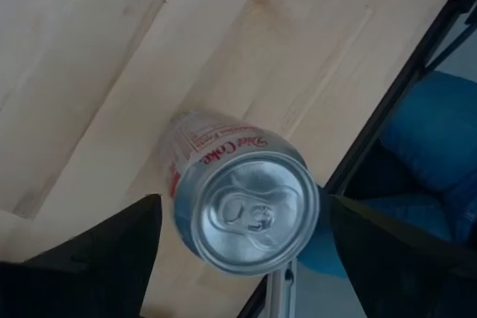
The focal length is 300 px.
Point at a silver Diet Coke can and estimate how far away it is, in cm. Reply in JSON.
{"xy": [244, 191], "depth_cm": 11.7}
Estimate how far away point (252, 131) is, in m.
0.13
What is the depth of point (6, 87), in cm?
19.3
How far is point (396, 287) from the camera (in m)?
0.07
